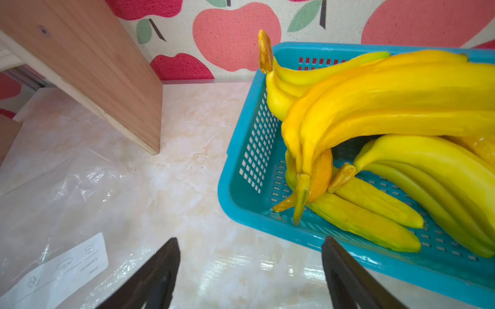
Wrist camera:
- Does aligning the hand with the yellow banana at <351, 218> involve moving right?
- yep
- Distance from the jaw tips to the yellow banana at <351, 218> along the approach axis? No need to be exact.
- about 9 cm
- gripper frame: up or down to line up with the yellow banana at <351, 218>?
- down
